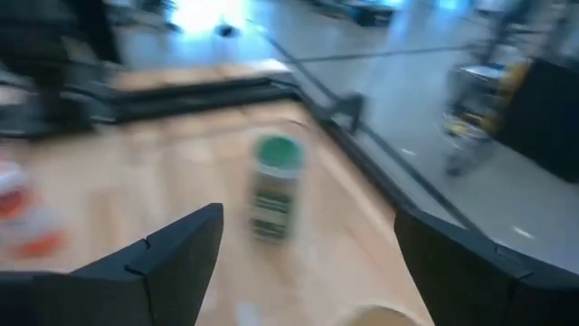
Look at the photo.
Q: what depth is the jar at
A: 247 mm.
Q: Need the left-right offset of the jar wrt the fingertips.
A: 25 mm to the left.
